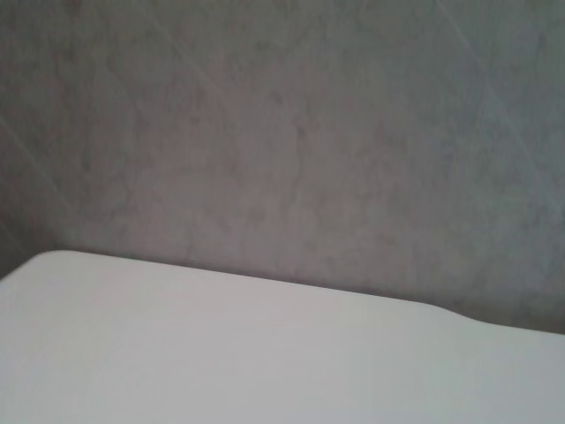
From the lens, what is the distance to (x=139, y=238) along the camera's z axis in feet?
1.832

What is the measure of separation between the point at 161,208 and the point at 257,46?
186 mm

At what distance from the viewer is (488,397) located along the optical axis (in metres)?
0.417

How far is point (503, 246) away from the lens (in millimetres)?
541

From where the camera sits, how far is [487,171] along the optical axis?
52.0 cm

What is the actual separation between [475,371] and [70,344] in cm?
32.3

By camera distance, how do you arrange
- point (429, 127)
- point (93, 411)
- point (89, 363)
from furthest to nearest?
point (429, 127)
point (89, 363)
point (93, 411)

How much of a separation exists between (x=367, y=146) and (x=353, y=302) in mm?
154

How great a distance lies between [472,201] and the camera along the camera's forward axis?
1.736 feet

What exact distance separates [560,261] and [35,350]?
1.584 feet

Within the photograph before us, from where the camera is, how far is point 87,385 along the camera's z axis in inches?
14.49

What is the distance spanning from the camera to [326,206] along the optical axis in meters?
0.539

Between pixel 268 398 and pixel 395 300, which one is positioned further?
pixel 395 300

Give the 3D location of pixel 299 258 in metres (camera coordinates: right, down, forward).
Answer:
(0.024, 0.046, 0.559)

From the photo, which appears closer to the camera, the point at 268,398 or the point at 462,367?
the point at 268,398

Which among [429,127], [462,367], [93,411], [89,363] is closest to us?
[93,411]

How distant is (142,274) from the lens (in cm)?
53.6

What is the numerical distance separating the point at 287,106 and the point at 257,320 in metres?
0.201

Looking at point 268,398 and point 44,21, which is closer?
point 268,398

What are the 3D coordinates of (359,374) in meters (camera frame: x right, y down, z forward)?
(0.065, 0.126, 0.424)

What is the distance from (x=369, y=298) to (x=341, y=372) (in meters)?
0.132

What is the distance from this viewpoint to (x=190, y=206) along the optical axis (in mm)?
544

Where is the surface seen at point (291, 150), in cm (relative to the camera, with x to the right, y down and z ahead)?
(1.5, -6.2, 52.3)
